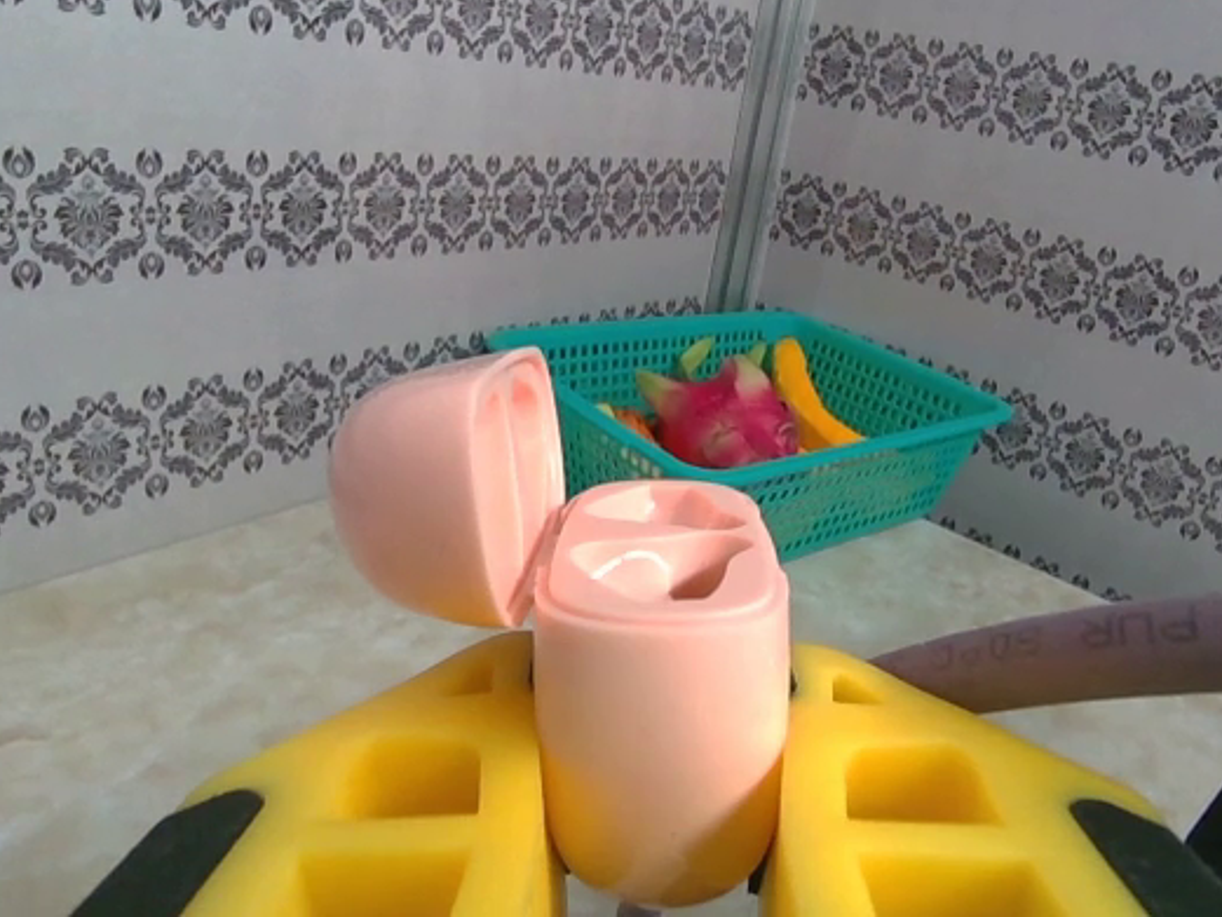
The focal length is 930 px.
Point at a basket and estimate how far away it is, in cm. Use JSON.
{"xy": [908, 451], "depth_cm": 65.4}
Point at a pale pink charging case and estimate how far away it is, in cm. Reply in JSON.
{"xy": [655, 732], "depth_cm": 6.7}
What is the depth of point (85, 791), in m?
0.381
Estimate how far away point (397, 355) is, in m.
0.649
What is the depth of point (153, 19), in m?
0.461
